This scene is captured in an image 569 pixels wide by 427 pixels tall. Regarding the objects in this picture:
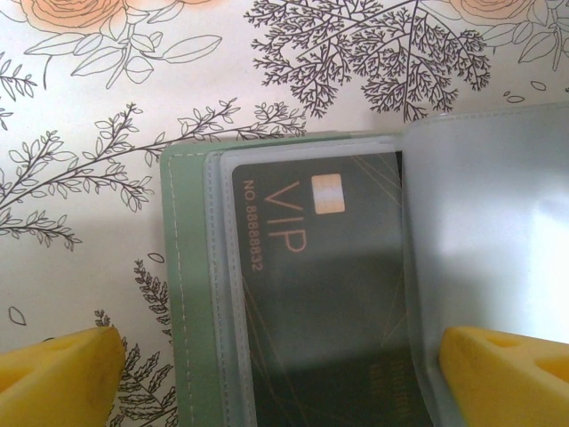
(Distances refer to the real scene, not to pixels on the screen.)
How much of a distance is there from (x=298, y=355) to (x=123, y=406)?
0.172 ft

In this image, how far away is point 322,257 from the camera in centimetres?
9.5

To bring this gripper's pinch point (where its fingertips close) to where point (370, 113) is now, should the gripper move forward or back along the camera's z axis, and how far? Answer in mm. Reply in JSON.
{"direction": "forward", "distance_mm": 21}

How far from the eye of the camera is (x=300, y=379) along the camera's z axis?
0.092m

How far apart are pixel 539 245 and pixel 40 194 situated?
0.145 meters

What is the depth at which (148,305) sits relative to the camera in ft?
0.334

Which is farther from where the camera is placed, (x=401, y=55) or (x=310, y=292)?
(x=401, y=55)

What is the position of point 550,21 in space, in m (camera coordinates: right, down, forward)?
(0.095, -0.069, 0.124)

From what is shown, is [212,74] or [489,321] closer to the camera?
[489,321]

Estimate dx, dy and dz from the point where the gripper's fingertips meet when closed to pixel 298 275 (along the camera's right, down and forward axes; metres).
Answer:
(0.001, -0.018, 0.001)

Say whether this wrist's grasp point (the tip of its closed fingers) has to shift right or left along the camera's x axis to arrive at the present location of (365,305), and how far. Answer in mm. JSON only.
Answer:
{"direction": "right", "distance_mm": 19}

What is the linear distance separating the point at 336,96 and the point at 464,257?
64 mm

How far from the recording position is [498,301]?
9.1cm

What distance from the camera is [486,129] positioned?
0.297ft

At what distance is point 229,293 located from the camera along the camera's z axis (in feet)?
0.311

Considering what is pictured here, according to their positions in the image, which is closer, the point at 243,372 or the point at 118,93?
the point at 243,372

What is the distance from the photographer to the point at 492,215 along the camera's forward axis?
90 mm

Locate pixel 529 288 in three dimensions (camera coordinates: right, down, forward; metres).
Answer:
(0.064, 0.020, 0.091)

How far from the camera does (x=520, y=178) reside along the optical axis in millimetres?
90

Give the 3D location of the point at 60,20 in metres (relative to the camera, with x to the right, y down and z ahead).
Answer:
(-0.077, -0.066, 0.116)

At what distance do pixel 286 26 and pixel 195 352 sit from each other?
109mm

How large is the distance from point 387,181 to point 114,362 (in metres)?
0.087

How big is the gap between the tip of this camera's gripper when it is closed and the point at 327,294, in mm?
15

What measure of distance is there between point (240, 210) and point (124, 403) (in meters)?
0.064

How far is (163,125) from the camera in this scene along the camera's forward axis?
111 millimetres
